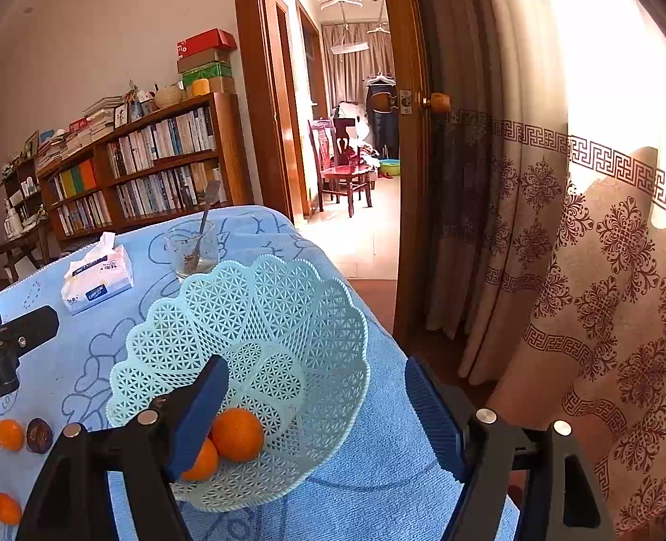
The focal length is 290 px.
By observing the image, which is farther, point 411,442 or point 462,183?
point 462,183

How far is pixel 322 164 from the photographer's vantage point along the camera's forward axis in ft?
9.15

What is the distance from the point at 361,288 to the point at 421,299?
0.67 m

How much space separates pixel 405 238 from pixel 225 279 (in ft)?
1.69

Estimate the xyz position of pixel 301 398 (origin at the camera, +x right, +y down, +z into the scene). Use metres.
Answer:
(-0.024, 0.100, 0.208)

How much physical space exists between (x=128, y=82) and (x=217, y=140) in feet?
2.35

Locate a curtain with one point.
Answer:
[575,259]

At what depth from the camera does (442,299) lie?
3.510ft

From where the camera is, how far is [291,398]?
208 millimetres

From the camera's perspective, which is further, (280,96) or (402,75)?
(280,96)

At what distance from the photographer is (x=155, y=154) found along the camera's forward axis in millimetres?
1148

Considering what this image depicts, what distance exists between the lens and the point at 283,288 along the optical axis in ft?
0.85

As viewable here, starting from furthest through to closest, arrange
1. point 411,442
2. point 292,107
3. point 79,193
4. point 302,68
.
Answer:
point 302,68 → point 292,107 → point 79,193 → point 411,442

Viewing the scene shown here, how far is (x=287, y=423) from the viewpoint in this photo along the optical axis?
190 mm

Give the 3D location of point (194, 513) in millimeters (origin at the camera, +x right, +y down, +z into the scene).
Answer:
(-93, 167, 127)

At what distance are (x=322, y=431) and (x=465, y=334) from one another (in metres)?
1.08

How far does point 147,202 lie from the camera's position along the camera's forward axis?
128.9 centimetres

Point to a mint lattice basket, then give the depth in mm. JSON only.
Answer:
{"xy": [271, 315], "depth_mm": 263}

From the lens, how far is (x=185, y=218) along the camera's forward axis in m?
0.52
